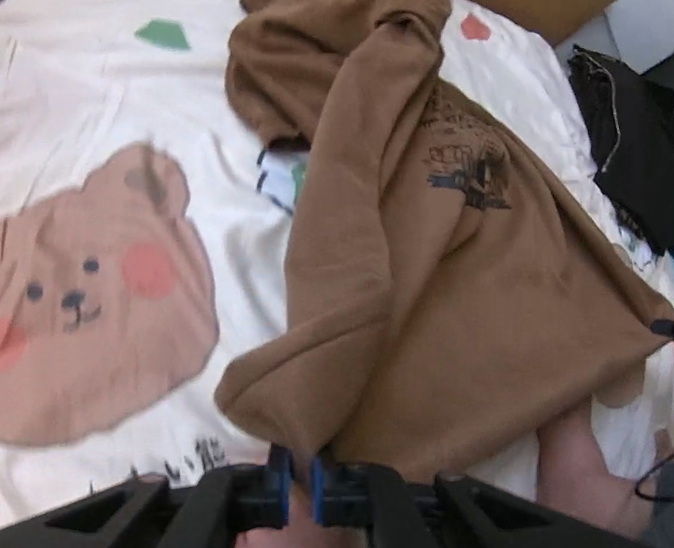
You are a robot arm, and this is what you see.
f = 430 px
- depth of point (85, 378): 21.8 centimeters.
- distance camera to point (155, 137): 29.2 centimeters.
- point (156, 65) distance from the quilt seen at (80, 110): 7.8 centimeters.
